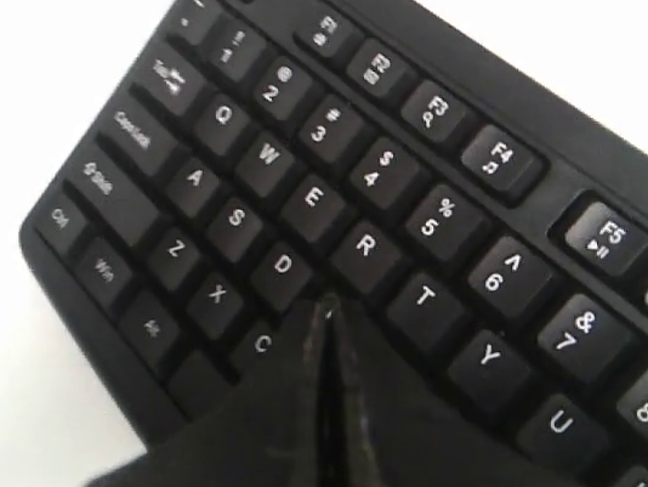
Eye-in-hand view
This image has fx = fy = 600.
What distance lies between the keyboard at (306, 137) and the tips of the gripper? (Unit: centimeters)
6.6cm

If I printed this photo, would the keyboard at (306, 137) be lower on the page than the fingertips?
no

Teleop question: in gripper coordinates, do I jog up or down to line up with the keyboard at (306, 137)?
up

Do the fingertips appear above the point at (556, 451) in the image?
yes

